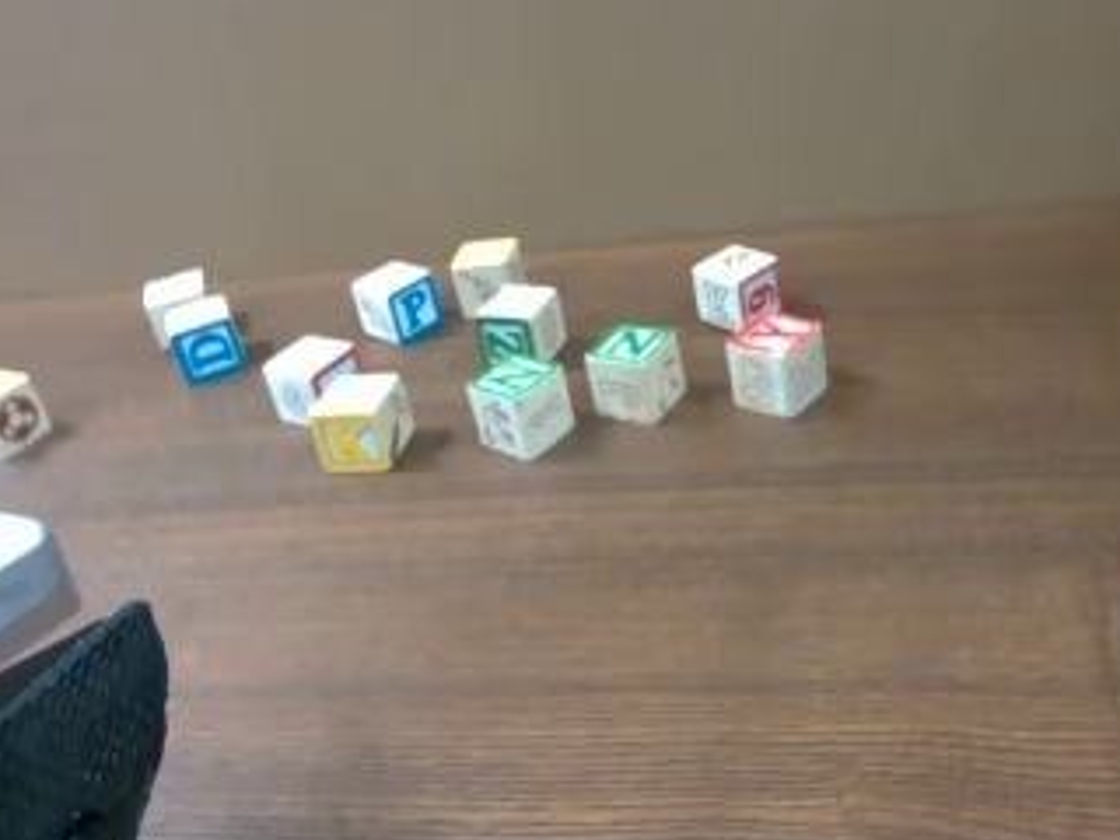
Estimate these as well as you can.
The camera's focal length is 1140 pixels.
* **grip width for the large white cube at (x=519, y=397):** 1.5 in
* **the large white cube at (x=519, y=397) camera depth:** 18.0 in
